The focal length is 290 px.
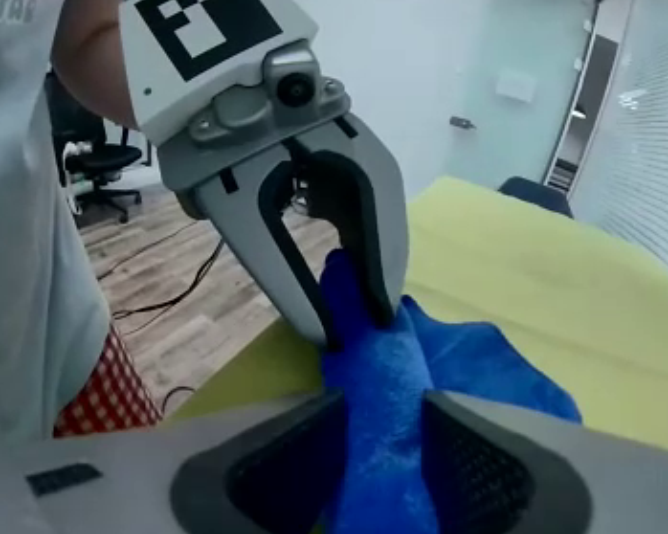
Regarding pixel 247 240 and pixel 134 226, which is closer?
pixel 247 240

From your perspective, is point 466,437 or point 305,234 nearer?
point 466,437

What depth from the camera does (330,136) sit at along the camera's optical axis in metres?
0.143

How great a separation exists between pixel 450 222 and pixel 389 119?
2.356 meters

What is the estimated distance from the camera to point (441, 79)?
1.986 metres

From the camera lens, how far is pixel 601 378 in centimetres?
14.9

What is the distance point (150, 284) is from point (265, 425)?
64.03 inches

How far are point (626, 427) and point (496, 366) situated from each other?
4.10 inches

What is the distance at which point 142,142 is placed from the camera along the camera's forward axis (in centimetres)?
249.2

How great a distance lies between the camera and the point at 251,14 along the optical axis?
105 millimetres

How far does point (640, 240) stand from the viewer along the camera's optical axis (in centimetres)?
54.7

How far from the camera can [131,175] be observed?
2470mm

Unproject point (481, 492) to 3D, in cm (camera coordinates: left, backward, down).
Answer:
(-3.8, -6.2, 6.4)

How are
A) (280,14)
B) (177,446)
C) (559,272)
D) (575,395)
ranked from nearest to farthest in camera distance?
(177,446) → (280,14) → (575,395) → (559,272)

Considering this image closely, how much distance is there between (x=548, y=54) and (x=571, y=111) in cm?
49.2

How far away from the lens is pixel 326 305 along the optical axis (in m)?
0.136

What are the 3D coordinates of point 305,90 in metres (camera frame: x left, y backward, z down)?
(0.016, -0.124, -0.083)

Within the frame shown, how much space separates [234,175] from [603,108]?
5.665ft

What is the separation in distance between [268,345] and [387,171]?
115 mm

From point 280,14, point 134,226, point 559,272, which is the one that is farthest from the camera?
point 134,226

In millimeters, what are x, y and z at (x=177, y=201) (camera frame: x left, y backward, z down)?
(1314, -2269, -519)

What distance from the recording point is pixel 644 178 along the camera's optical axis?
0.566 m
